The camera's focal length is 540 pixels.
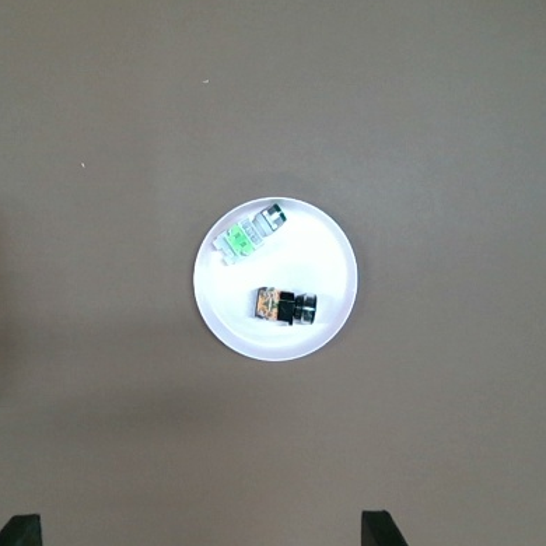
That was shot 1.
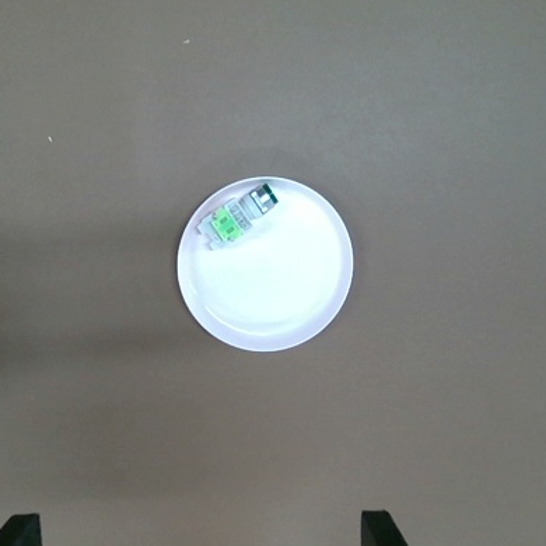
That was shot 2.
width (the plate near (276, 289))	7.3 in
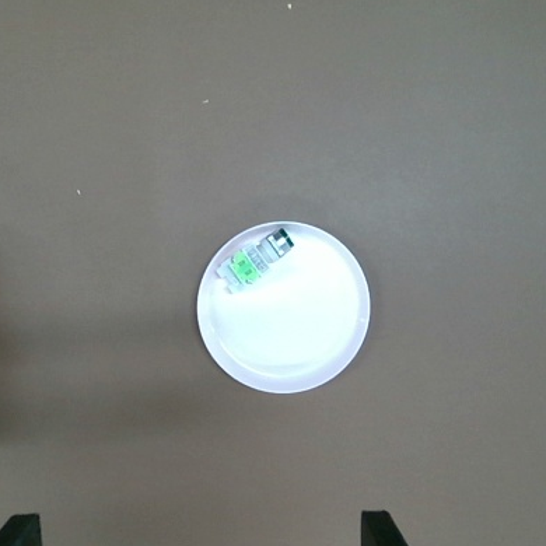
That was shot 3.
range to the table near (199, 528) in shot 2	26.4 in
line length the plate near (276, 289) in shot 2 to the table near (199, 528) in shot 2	12.4 in
